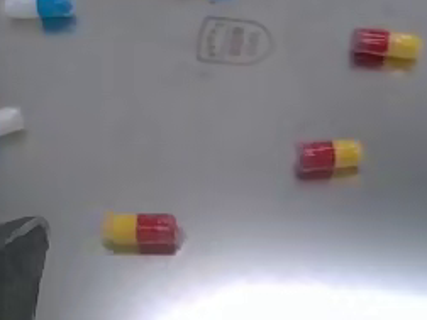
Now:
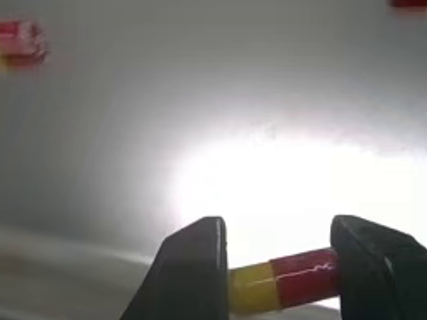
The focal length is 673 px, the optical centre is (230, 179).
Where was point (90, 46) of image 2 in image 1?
hidden
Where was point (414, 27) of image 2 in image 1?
[320, 197]
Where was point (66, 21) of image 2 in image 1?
out of view
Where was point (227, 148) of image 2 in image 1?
out of view
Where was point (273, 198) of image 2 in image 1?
out of view
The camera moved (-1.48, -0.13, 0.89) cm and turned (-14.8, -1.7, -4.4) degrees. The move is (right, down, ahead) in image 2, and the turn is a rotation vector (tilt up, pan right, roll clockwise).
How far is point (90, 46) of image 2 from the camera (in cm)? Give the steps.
In image 1: hidden, so can't triangulate
Depth ≈ 16.7 cm
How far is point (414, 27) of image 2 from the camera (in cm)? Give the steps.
In image 1: (320, 197)
Lens distortion: small
Without the rotation = (320, 197) rotated by (14.8, 1.7, 4.4) degrees = (348, 28)
Shift in x = 348 - 414 = -66 px
Pixels from centre = 348 - 230 = 118 px
Depth = (focal length · move right - pixels from centre · move ahead) / shift = (673 · (-1.48) - 118 · 0.89) / (-66) = (-996.04 - 105.02) / (-66) = -1101.06 / (-66) = 16.7 cm
